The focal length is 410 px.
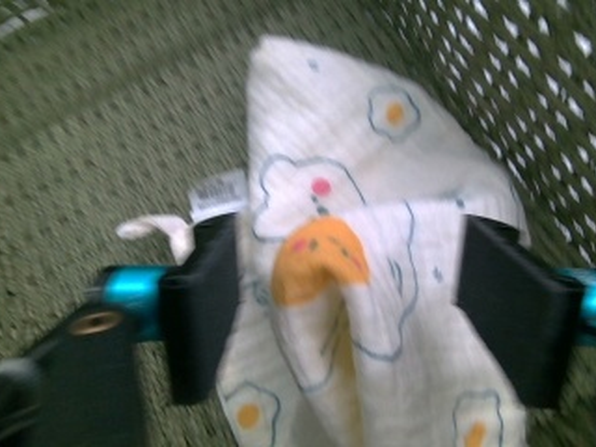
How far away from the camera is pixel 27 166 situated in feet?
0.780

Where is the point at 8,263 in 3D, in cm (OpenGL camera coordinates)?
(-15.6, -2.2, -22.1)

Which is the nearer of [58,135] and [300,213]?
[300,213]

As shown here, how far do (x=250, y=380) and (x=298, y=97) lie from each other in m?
0.132

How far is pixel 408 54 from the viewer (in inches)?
8.90

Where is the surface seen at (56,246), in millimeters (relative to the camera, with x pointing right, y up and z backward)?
(-129, -12, -220)

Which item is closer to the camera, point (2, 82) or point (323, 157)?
point (323, 157)

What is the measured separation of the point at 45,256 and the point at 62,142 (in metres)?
0.068

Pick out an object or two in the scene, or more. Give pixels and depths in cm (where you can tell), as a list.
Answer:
- small white tag (218, 196): 21.5 cm
- egg-print cloth (364, 280)

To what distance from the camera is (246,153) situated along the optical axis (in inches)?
8.78

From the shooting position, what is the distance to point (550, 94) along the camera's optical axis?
0.150 metres

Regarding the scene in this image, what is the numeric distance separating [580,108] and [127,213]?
21.2 centimetres

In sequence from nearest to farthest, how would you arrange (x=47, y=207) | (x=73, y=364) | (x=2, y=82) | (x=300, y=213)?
1. (x=73, y=364)
2. (x=300, y=213)
3. (x=47, y=207)
4. (x=2, y=82)

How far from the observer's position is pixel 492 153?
0.668ft

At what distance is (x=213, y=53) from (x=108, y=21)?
77 mm

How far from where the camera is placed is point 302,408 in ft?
0.580

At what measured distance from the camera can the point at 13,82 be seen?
0.841 feet

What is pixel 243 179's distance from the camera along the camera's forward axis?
21.6 centimetres
